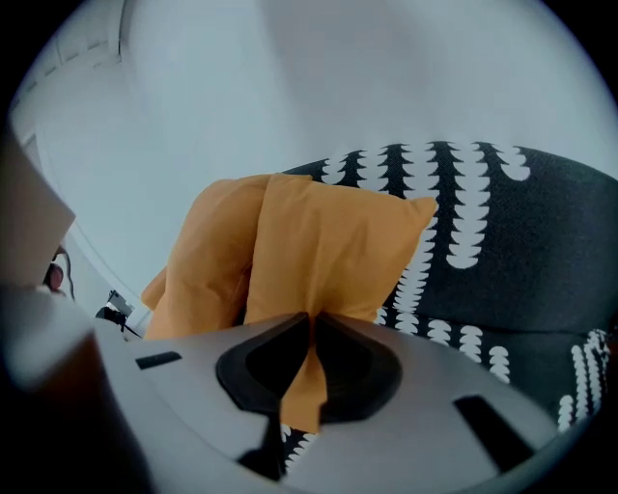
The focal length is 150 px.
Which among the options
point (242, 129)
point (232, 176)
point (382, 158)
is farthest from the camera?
point (232, 176)

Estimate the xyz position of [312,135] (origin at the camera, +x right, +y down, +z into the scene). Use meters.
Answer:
(0.000, -0.212, 0.247)

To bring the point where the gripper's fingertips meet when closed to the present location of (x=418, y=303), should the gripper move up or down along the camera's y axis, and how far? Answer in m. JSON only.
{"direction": "down", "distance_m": 0.053}

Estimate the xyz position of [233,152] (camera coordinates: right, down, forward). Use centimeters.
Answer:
(-25.7, -29.6, 39.6)

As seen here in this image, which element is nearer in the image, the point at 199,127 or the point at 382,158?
the point at 382,158

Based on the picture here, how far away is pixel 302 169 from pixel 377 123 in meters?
0.161

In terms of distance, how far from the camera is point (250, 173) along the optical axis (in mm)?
415

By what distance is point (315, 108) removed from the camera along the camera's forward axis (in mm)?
206

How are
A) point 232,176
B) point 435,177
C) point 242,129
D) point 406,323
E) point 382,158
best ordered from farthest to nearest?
point 232,176, point 242,129, point 406,323, point 382,158, point 435,177

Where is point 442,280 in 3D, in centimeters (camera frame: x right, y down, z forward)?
(19.8, 5.6, 17.5)

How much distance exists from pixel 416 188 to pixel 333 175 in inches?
5.11

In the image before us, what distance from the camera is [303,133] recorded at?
25.3cm

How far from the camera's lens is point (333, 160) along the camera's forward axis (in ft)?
0.771

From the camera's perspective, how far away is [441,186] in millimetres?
139

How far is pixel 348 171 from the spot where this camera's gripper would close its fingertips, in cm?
21.0

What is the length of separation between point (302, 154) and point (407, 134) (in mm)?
208

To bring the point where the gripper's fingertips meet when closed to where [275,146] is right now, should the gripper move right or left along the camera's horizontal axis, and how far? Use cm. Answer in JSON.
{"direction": "left", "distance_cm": 8.1}

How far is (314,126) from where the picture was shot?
23.3 centimetres

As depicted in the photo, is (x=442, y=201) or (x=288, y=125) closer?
(x=442, y=201)

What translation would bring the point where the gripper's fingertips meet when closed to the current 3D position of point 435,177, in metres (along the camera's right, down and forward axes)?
(0.161, -0.136, 0.033)

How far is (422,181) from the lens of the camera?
15.2 cm

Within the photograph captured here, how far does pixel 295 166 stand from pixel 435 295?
382 mm

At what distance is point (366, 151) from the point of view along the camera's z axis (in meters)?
0.201

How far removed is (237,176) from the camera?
0.462m

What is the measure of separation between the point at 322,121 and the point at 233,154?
0.339 m

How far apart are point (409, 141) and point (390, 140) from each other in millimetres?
30
